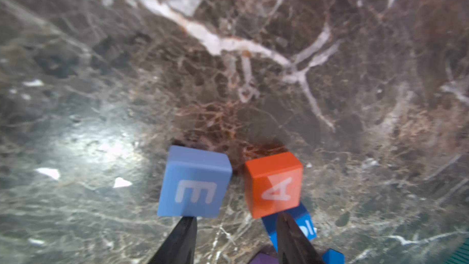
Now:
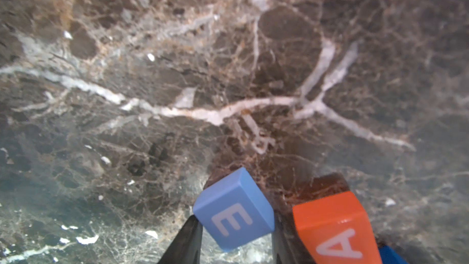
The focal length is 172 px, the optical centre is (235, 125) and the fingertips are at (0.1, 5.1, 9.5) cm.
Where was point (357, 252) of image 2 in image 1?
[287, 196]
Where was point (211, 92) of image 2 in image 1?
[220, 13]
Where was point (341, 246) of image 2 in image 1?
[279, 191]
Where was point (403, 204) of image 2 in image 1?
[314, 167]
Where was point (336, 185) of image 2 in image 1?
[285, 146]
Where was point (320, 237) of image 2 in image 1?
[267, 184]
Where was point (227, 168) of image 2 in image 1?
[203, 107]
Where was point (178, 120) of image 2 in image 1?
[165, 24]
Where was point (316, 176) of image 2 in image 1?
[276, 136]
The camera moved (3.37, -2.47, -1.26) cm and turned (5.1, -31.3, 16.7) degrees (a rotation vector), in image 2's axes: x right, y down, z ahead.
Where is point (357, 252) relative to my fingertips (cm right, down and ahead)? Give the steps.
Match in image 1: (287, 196)
Lens distortion: small
Without the rotation = (287, 196) rotated by (-5.1, 31.3, -16.7) degrees = (472, 209)
Disparity in x = 472 − 357 = 115 px
Pixels from centre = 472 − 235 = 237 px
Depth = (focal length × move right − pixels from centre × move ahead) / disparity = (172 × 3.37 − 237 × (-1.26)) / 115 = (579.64 − (-298.62)) / 115 = 878.26 / 115 = 7.6 cm
Right of the camera ≈ 5.4 cm
Down from the camera ≈ 5.3 cm
Offset = (right, down, depth) − fingertips = (5.4, 5.3, 7.6) − (0.1, 5.1, 9.5) = (5.3, 0.2, -1.9) cm
Between the fingers? no
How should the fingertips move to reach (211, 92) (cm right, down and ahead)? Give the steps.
Match in image 1: (220, 13)
Lens distortion: small
Without the rotation = (220, 13) rotated by (-5.1, 31.3, -16.7) degrees = (285, 24)
Disparity in x = 285 − 211 = 74 px
Pixels from centre = 285 − 235 = 50 px
Depth = (focal length × move right − pixels from centre × move ahead) / disparity = (172 × 3.37 − 50 × (-1.26)) / 74 = (579.64 − (-63)) / 74 = 642.64 / 74 = 8.7 cm
Right of the camera ≈ -1.2 cm
Down from the camera ≈ -1.5 cm
Offset = (right, down, depth) − fingertips = (-1.2, -1.5, 8.7) − (0.1, 5.1, 9.5) = (-1.3, -6.6, -0.8) cm
Between the fingers? no
